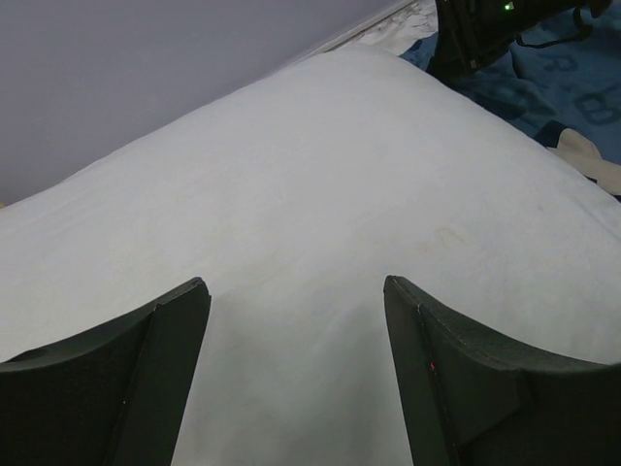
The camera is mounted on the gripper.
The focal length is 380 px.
1. How far back from the lens is point <48, 109> (millimetres)?
Point <48, 109> sits about 493 millimeters away.
2. How far from the camera would you say point <158, 185> is (millimetres)?
Depth: 196 millimeters.
3. How far is point <110, 213> from me, looking through this camera (millimetres)?
194 millimeters, roughly.
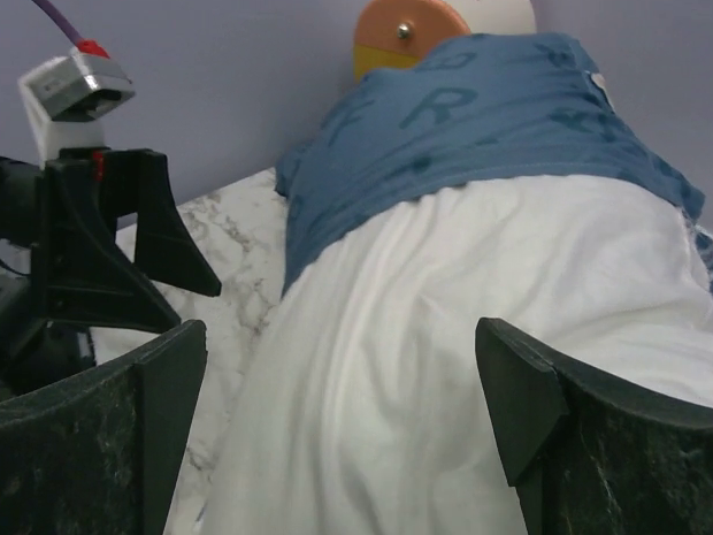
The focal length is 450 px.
4. How far back from the lens is point <309, 81> (millimetres)?
Point <309, 81> sits about 787 millimeters away.
5. How far from the camera would you say point <303, 307> is (millimetres)?
Depth: 271 millimeters.
6. How far is point <104, 280> from me, looking through this camera (millimetres)?
283 millimeters, roughly.
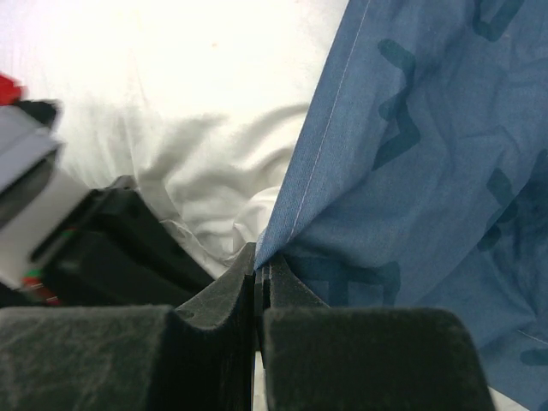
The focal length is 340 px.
7. How far back from the lens is point <73, 333> (millimetres)?
Point <73, 333> sits about 32 millimeters away.
8. How far from the camera would you say point <235, 312> is (millimetres)?
Depth: 74 millimeters.
9. How far is point <491, 118> from me, looking through this camera (millimetres)?
185 millimeters, roughly.
